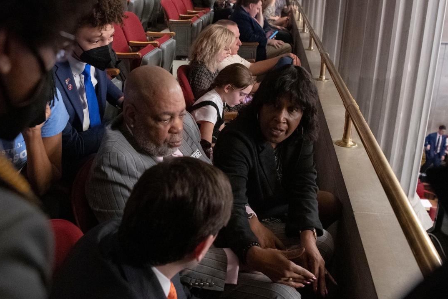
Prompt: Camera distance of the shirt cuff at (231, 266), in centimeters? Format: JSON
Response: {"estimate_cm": 223.5}

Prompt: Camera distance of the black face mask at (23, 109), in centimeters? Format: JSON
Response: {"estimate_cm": 119.6}

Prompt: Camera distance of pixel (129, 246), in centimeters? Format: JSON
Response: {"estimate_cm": 165.6}

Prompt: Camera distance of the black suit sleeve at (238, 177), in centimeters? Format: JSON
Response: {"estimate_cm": 243.3}

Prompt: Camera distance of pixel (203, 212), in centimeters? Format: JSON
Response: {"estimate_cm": 168.6}

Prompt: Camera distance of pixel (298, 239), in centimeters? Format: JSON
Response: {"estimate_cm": 245.3}

